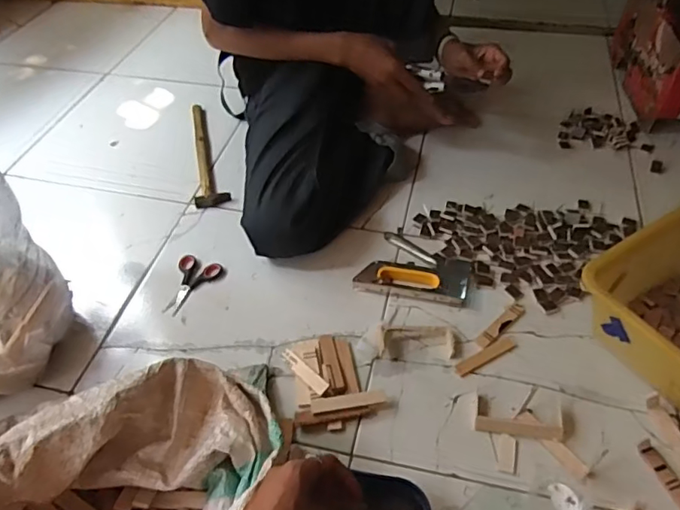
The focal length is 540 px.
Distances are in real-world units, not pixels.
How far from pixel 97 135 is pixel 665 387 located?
1.106 meters

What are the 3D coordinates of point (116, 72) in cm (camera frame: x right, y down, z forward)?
(-53.2, -43.5, 129.3)

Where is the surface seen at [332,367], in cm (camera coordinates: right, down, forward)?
(-1.0, 15.6, 75.1)

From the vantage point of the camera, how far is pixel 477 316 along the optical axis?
2.665 ft

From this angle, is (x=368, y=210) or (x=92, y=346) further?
(x=368, y=210)

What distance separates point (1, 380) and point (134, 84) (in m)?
0.796

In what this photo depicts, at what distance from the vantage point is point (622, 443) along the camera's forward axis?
0.668 metres

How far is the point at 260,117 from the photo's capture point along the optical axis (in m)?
0.979

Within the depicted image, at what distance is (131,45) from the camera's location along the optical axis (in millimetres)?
1345

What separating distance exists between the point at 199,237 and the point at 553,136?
712mm

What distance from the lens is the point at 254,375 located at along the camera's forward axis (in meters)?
0.740

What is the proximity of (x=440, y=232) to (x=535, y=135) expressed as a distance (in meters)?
0.346

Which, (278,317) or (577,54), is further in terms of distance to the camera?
(577,54)

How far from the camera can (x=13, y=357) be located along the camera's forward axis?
714mm

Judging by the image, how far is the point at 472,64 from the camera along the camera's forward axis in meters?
0.918

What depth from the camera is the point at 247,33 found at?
0.949 m

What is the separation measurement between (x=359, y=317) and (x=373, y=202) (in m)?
0.240

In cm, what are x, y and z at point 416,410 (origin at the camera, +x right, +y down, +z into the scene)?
(10.0, 20.4, 71.4)

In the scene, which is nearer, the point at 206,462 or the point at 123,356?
the point at 206,462

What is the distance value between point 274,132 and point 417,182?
0.279 m

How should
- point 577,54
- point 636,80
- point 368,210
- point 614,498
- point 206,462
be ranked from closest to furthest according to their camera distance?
point 206,462, point 614,498, point 368,210, point 636,80, point 577,54

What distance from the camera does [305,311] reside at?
33.22 inches

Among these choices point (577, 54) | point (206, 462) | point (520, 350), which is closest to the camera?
point (206, 462)
